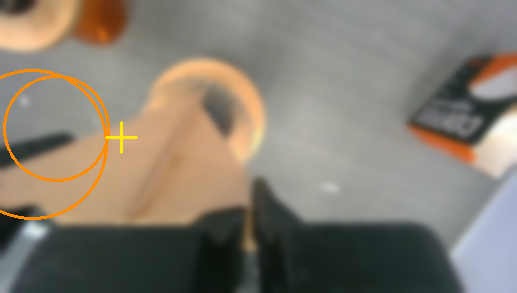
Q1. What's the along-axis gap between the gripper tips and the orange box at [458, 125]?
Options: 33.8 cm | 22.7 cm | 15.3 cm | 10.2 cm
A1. 15.3 cm

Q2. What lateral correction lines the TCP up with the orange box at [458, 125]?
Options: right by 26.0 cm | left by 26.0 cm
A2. right by 26.0 cm

